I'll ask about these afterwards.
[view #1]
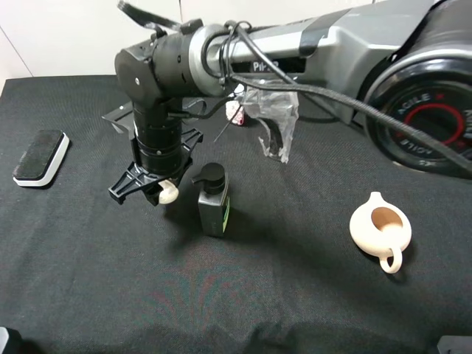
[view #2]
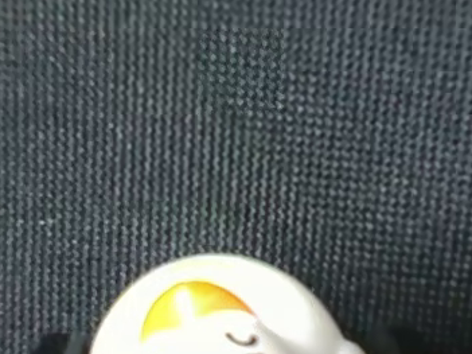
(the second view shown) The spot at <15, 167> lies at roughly 6.0in from the camera.
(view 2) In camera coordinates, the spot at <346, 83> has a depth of 5.8in.
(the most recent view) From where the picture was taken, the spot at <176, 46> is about 5.8in away.
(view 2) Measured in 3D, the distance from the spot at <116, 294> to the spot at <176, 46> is 1.9in.
